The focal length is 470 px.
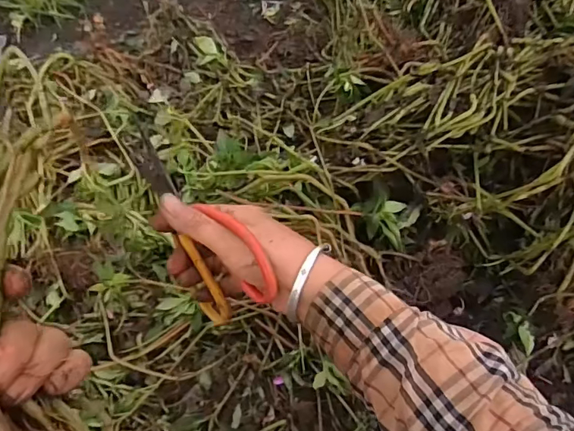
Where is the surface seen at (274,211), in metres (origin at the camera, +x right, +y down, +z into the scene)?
(-0.016, -0.001, 0.692)

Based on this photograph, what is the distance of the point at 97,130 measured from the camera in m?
0.917

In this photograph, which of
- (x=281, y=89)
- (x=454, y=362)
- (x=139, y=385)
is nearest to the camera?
(x=454, y=362)

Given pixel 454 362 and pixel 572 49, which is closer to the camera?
pixel 454 362

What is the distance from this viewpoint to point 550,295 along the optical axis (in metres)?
0.590

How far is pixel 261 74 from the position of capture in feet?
3.111

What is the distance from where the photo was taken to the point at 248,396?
28.14 inches

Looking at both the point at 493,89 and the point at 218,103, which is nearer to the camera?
the point at 493,89

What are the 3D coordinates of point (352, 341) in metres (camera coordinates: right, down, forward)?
(0.044, 0.085, 0.303)

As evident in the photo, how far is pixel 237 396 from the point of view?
2.350ft

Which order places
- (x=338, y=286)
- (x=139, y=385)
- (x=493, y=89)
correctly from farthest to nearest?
(x=139, y=385) > (x=493, y=89) > (x=338, y=286)

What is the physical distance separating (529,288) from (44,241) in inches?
28.30

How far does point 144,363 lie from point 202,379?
0.095 m

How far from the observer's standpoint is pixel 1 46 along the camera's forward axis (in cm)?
109.2

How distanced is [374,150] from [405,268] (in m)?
0.175

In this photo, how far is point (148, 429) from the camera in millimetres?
705

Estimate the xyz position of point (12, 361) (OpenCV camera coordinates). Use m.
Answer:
(-0.126, 0.069, 0.225)

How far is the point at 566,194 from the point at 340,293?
18.76 inches

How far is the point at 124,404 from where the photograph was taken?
2.321 feet

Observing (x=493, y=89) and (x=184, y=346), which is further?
(x=184, y=346)

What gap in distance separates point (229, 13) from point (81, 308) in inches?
27.72

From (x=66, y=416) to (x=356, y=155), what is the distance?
51.4 centimetres

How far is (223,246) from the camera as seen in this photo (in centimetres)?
33.1
